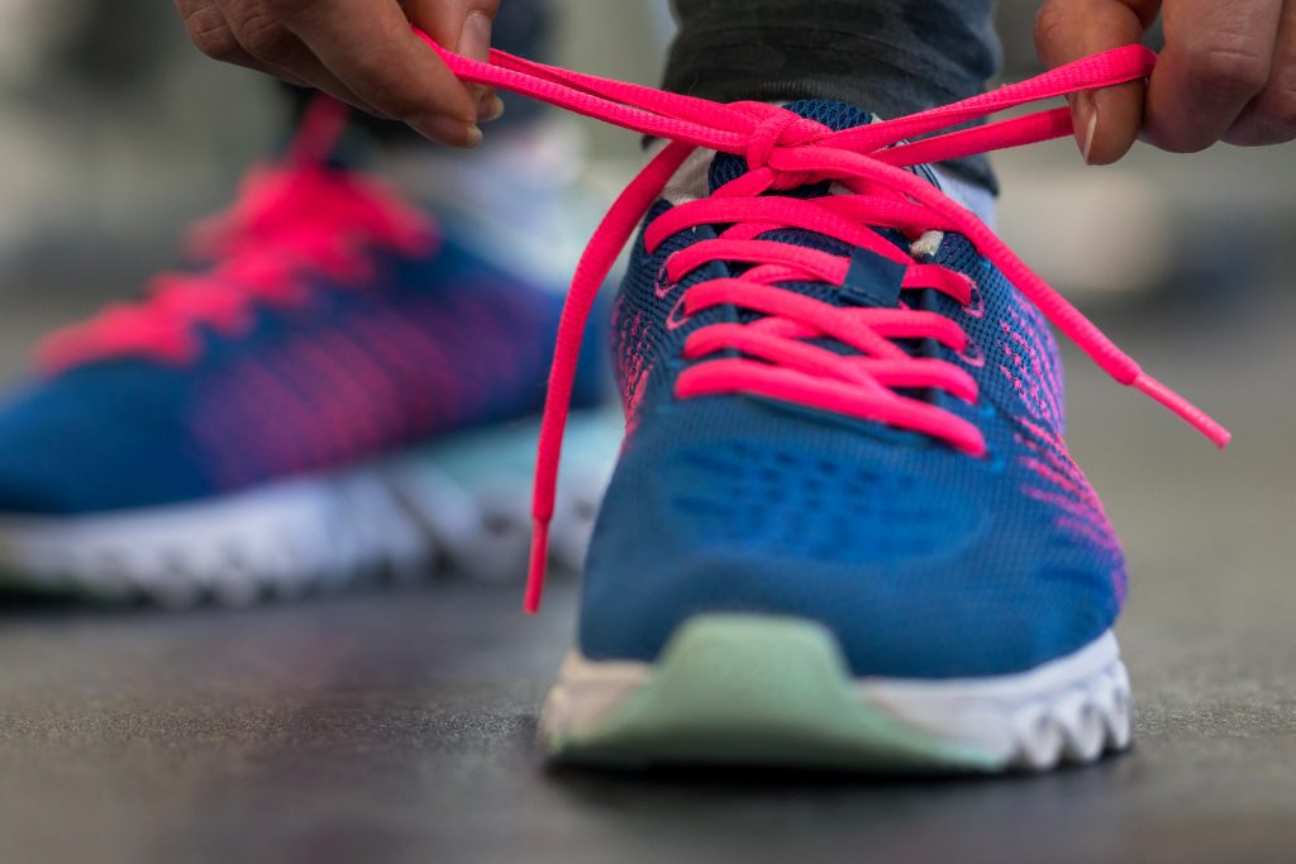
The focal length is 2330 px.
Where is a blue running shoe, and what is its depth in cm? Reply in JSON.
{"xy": [839, 500], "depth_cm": 42.0}
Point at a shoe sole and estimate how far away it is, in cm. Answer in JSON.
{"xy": [825, 709], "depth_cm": 38.2}
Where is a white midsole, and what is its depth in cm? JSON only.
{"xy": [928, 705], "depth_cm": 39.8}
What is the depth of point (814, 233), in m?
0.478
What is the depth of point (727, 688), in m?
0.379
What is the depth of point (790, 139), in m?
0.484
